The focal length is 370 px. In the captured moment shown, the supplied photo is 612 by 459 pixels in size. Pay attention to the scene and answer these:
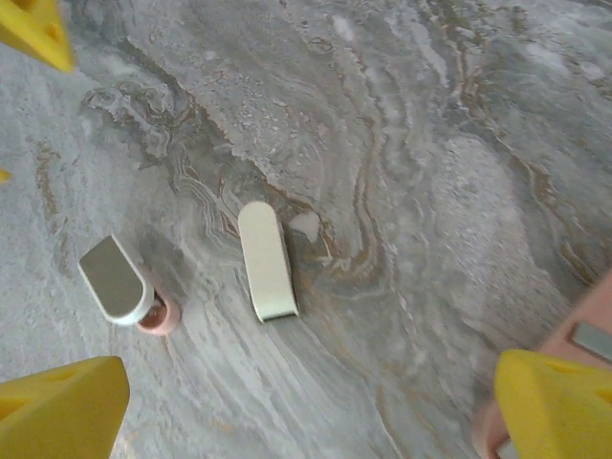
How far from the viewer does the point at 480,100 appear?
0.877ft

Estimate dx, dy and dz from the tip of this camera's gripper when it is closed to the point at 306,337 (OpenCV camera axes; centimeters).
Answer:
(-0.2, 2.7, 12.5)

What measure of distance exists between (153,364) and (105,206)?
0.396 ft

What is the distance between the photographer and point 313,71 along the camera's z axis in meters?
0.295

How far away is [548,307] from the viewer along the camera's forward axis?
210 mm

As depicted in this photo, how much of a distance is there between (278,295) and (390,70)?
0.198 meters

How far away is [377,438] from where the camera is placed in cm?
19.5

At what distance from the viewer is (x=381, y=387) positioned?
204mm

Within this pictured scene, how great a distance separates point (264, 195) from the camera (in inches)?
10.10

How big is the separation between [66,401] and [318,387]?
0.508ft

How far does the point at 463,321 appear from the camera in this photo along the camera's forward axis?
0.212 meters

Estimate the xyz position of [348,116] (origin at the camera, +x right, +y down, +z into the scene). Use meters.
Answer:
(0.030, -0.084, 0.274)

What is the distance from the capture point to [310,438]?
7.79 inches

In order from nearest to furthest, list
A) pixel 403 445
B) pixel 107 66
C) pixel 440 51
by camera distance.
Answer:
pixel 403 445 → pixel 440 51 → pixel 107 66

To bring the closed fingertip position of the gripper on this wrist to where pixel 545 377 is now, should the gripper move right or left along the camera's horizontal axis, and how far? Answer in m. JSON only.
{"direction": "right", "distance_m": 0.048}

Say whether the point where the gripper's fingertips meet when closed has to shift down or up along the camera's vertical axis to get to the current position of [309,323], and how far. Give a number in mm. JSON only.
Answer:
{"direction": "down", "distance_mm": 20}

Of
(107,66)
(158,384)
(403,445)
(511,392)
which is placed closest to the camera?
(511,392)

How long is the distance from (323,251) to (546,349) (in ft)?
0.439

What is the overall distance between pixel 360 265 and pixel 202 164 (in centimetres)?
13.5

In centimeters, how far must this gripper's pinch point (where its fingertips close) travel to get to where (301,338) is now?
12.8

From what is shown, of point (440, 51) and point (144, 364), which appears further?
point (440, 51)

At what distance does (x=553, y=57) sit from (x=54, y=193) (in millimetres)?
386

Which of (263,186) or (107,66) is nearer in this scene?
(263,186)

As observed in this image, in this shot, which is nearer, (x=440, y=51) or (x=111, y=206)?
(x=111, y=206)

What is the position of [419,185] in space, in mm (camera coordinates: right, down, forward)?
(74, -30, 247)

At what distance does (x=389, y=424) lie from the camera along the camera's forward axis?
0.196 metres

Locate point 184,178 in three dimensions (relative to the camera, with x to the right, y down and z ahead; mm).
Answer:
(-89, -37, 269)
